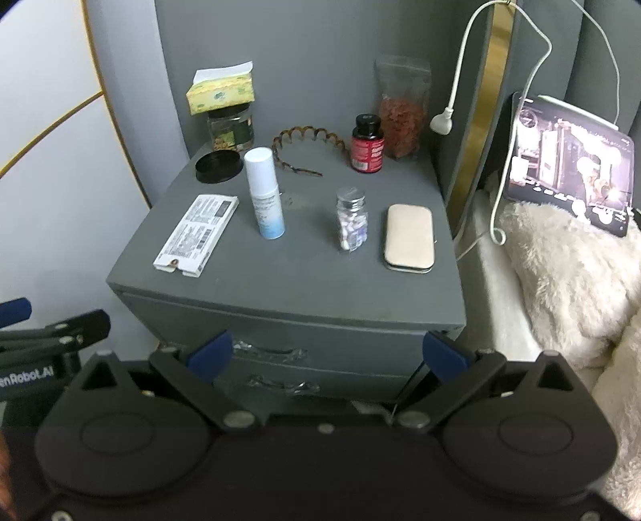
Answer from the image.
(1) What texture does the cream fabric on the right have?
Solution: Fluffy, like fur
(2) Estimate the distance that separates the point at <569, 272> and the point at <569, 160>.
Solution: 7 inches
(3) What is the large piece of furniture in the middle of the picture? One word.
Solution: Nightstand
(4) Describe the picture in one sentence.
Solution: A black gripper is in front of a grey bedside cabinet holding small bottles, a white box, a tissue pack and other items, with a lit screen device and fluffy cream fabric to the right.
